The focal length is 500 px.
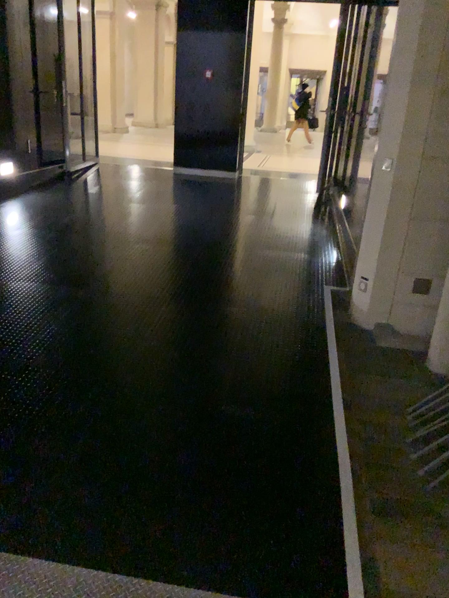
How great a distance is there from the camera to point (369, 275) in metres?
3.60

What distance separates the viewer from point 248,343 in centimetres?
314

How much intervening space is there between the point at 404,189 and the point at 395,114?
50 cm

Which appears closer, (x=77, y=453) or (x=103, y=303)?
(x=77, y=453)

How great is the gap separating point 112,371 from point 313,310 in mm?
1613

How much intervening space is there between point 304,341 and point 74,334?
1460 millimetres

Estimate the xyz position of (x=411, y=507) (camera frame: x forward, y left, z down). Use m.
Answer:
(2.06, -0.78, 0.89)

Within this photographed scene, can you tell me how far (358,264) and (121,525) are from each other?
257 cm

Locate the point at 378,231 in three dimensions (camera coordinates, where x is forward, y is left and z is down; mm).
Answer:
(3492, -1089, -430)

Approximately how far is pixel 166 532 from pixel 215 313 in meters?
1.85

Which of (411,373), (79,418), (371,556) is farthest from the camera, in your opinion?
(411,373)

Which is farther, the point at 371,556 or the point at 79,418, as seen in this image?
the point at 79,418

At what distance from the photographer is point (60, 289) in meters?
3.72

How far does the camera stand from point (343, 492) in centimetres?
205

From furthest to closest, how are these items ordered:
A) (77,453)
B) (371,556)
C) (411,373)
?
1. (411,373)
2. (77,453)
3. (371,556)

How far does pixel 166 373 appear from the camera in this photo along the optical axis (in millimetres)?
2779

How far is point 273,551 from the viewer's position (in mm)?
1778

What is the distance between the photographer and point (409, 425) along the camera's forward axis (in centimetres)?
258

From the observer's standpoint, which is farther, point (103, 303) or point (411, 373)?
point (103, 303)

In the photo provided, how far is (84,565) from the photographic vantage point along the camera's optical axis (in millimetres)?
1707

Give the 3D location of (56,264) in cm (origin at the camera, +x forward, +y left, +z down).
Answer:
(420, 141, -24)

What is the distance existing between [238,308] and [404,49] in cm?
203

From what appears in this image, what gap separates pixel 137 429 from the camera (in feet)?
7.66
